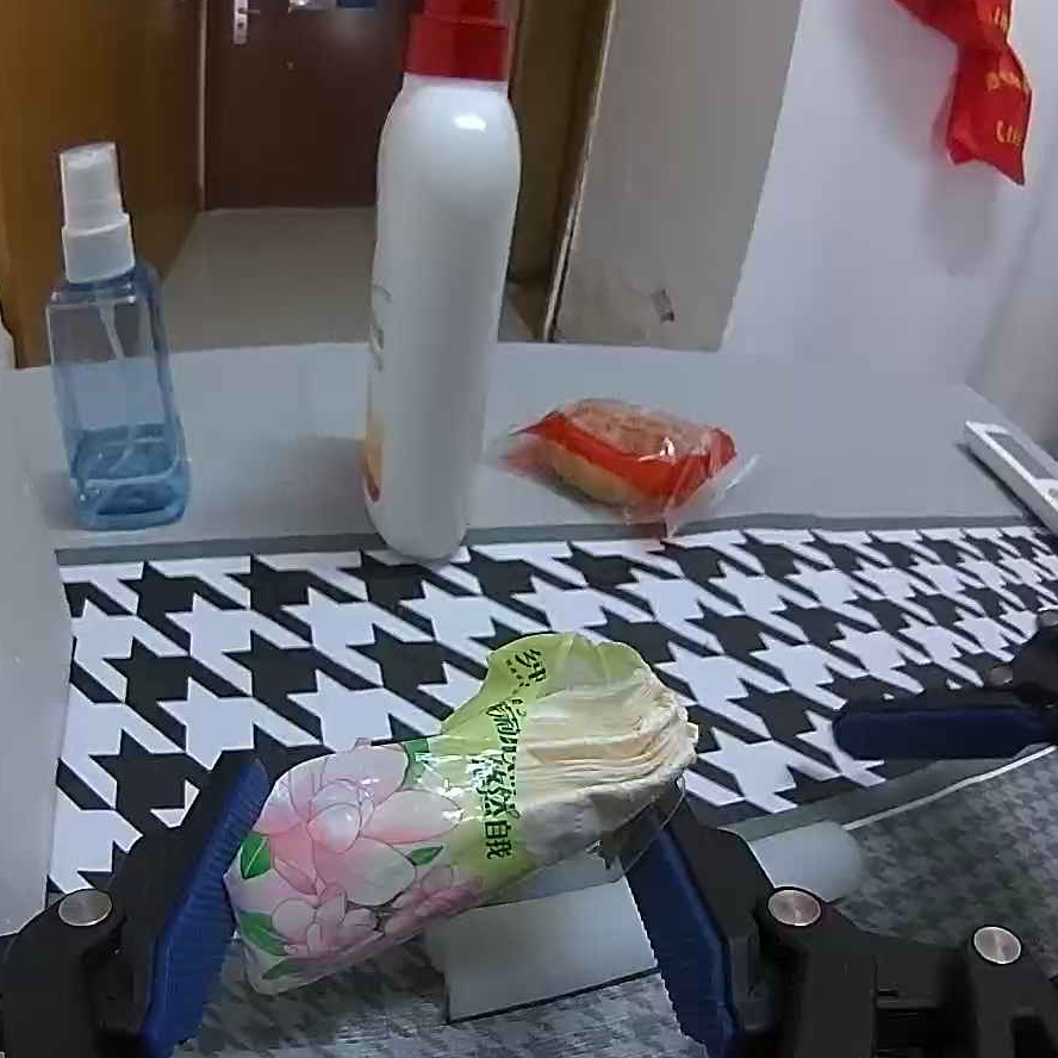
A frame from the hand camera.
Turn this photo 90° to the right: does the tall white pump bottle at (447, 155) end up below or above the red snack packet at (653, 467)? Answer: above
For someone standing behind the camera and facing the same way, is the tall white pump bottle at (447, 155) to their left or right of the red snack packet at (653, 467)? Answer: left
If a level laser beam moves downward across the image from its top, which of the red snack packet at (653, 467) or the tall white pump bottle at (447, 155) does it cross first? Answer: the tall white pump bottle
